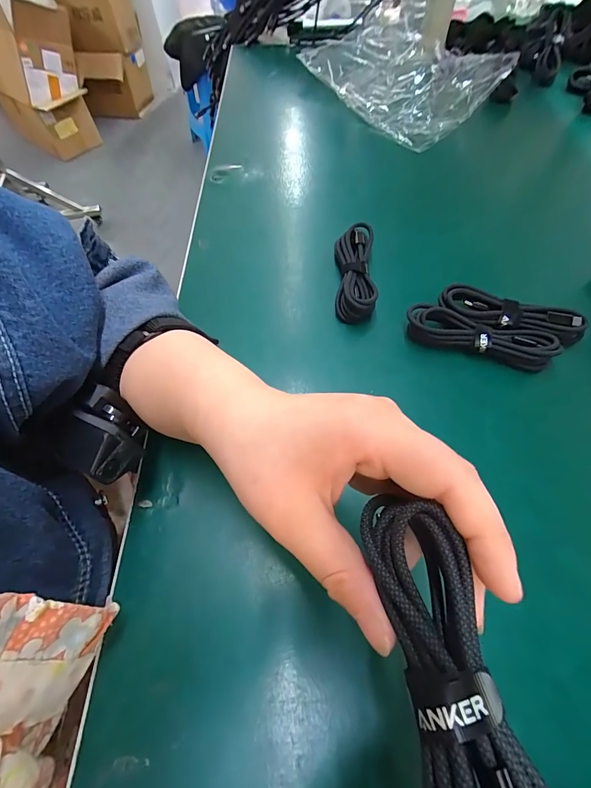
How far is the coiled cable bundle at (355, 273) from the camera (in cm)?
32.4
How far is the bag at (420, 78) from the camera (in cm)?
51.8
